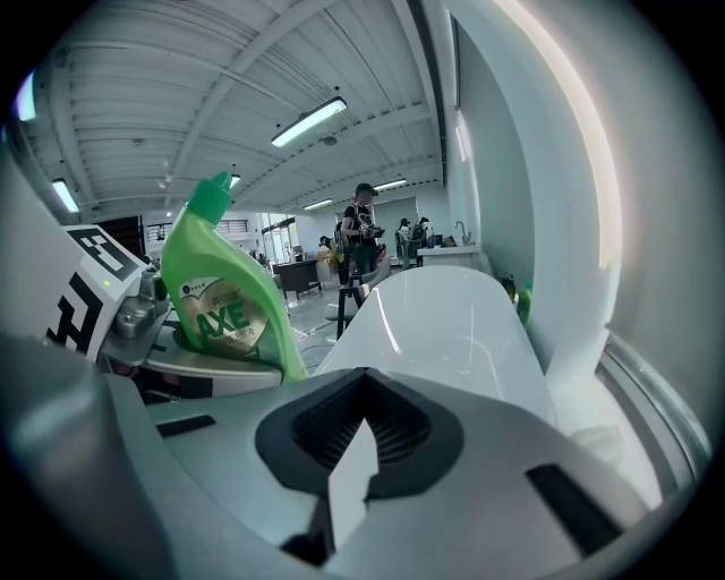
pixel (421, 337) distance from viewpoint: 86.7 centimeters
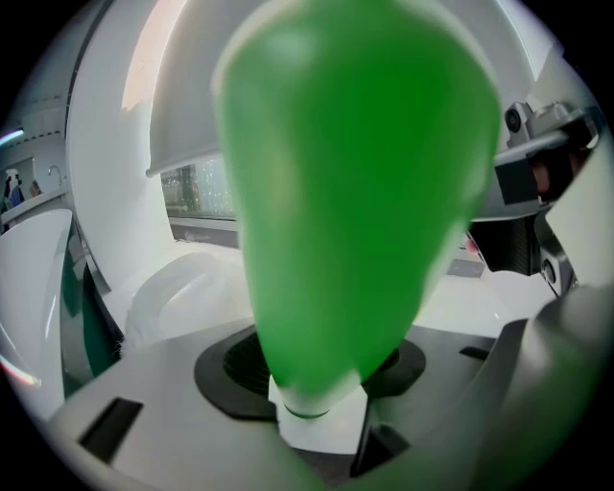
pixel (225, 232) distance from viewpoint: 32.7 centimeters
